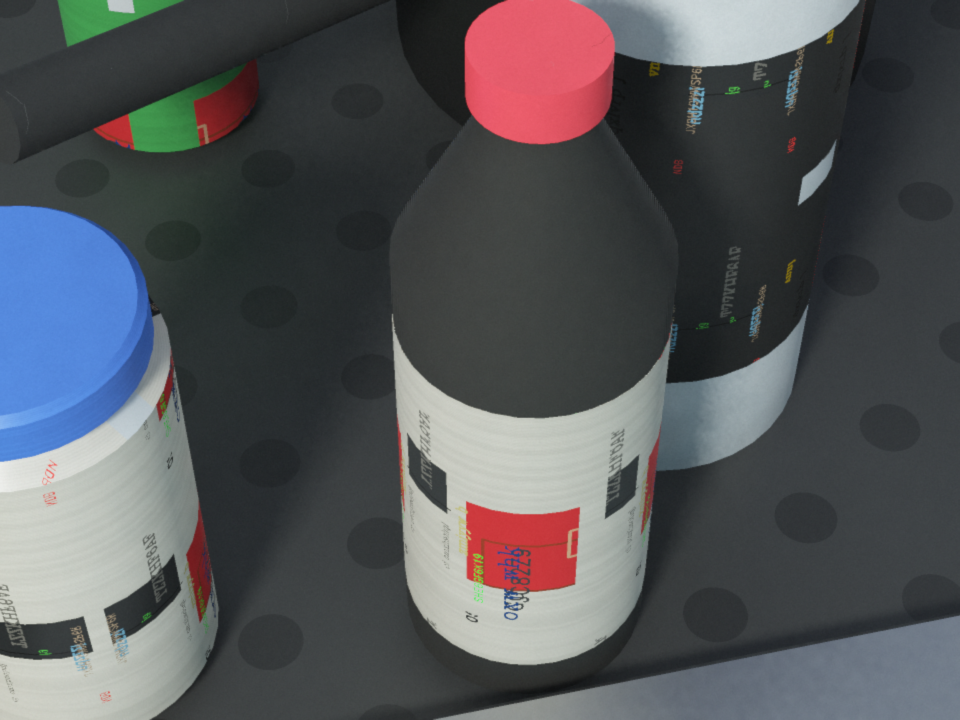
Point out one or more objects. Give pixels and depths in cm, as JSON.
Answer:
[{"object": "bottle", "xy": [530, 362], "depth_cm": 42.8}]

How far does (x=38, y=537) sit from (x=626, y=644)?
171 mm

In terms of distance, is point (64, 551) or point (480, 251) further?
point (64, 551)

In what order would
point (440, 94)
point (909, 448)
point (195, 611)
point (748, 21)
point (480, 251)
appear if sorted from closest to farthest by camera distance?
point (480, 251) < point (748, 21) < point (195, 611) < point (909, 448) < point (440, 94)

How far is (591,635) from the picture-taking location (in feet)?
1.704

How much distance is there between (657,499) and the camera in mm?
574

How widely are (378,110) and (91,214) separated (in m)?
0.103

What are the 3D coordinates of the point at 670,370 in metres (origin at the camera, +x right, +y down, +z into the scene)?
(0.052, 0.003, 0.545)

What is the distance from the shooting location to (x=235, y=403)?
59.7cm

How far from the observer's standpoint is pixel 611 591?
0.510 m

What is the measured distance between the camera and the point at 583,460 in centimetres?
45.8

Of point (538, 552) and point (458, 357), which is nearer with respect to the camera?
point (458, 357)

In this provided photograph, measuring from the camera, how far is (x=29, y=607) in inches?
18.46

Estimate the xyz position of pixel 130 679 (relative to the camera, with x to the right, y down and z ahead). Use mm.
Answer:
(-88, 80, 504)

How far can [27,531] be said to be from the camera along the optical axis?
44.6 cm

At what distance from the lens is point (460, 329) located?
429 mm

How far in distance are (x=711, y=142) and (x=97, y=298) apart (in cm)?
15.0

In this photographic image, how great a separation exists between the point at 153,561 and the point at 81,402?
0.214ft
